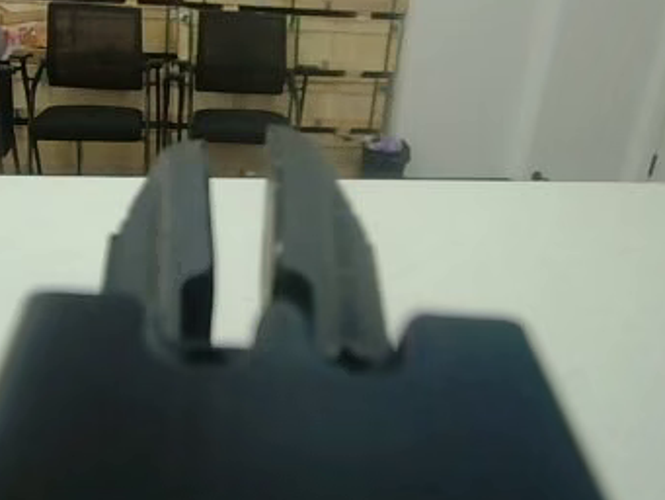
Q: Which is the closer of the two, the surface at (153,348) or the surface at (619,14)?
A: surface at (153,348)
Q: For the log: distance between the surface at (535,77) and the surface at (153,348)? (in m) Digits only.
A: 2.9
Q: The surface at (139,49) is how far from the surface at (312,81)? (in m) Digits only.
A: 0.9
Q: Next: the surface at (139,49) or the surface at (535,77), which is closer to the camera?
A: surface at (139,49)
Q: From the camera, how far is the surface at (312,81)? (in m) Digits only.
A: 2.8
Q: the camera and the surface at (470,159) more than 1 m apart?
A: yep
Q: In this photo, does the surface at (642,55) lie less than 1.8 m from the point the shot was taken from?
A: nope
